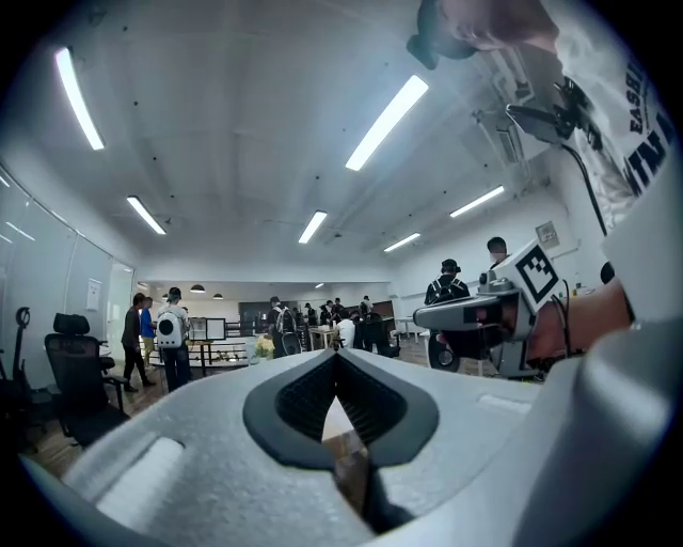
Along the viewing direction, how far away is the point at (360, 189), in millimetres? Roughly 3151 millimetres from the viewpoint.
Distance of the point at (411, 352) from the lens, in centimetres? That's 364.1 centimetres.
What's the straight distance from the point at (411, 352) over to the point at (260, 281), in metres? That's roughly 4.302 metres.
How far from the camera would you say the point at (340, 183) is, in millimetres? It's roughly 2976 millimetres from the lens.
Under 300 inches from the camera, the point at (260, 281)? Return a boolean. true
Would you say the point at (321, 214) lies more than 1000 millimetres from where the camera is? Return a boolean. true
